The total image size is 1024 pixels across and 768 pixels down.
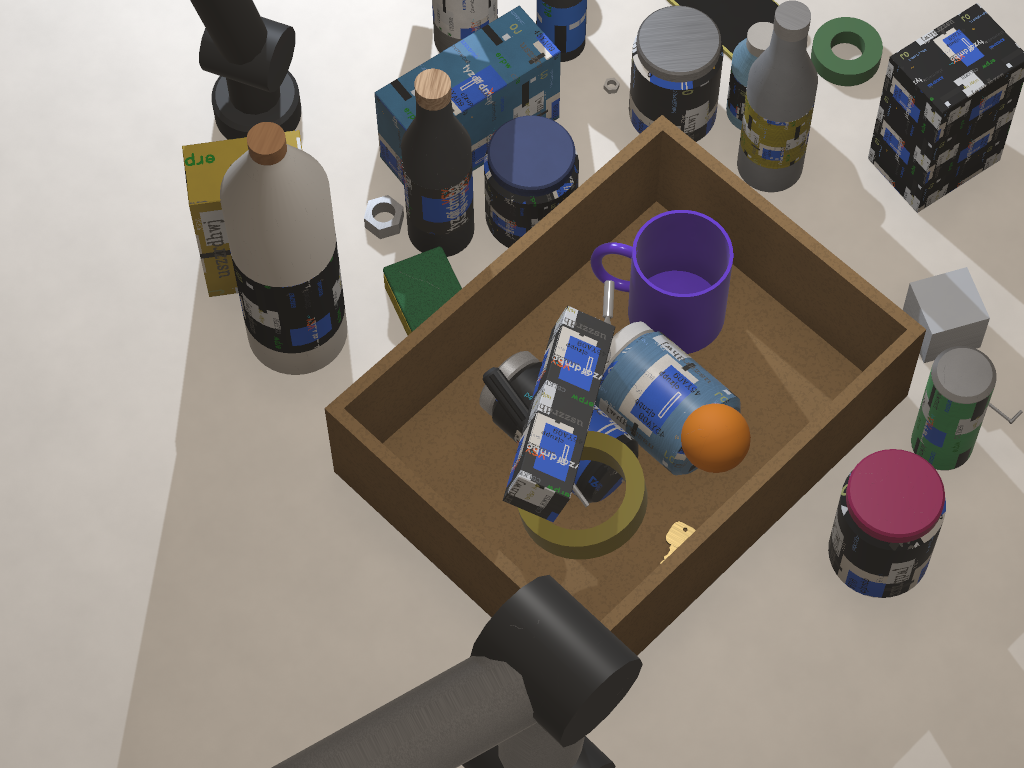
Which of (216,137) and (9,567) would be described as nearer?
(9,567)

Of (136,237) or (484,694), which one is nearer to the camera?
(484,694)

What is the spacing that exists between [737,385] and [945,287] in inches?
7.78

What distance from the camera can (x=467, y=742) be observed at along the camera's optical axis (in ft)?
5.683

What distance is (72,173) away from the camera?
2364 mm

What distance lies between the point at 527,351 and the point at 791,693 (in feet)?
1.195

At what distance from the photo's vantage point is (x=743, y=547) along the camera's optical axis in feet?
7.130

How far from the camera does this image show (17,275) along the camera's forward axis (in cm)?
231.5

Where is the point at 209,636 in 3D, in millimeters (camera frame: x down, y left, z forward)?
(209, 251, 2156)

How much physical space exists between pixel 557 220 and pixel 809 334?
10.04 inches

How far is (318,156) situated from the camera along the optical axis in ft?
7.780

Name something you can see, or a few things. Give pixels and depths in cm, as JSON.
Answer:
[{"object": "box", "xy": [947, 107], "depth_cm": 219.7}]

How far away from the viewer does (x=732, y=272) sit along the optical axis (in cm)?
231.0

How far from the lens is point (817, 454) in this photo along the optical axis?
2152 millimetres

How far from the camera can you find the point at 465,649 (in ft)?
7.051

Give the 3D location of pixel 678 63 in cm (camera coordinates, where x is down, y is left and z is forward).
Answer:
(-28.0, -14.5, 227.3)

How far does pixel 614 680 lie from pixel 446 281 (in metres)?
0.626

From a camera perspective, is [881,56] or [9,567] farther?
[881,56]
